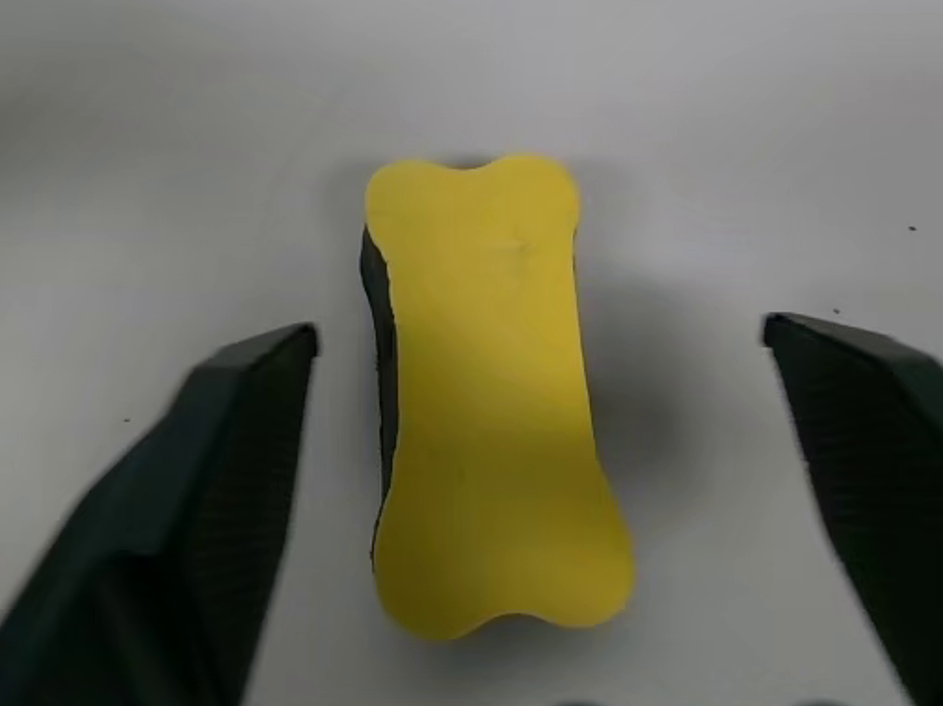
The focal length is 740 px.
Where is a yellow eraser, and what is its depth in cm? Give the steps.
Location: (495, 396)
Edges: (470, 168), (508, 616)
Size in the image = √((508 − 470)² + (616 − 168)²) = 450 px
Actual size ≈ 6.9 cm
Depth = focal length × actual size / size in the image = 740 × 6.9 / 450 = 11.3 cm
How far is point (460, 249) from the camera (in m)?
0.12
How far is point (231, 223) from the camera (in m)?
0.13
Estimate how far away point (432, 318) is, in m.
0.11
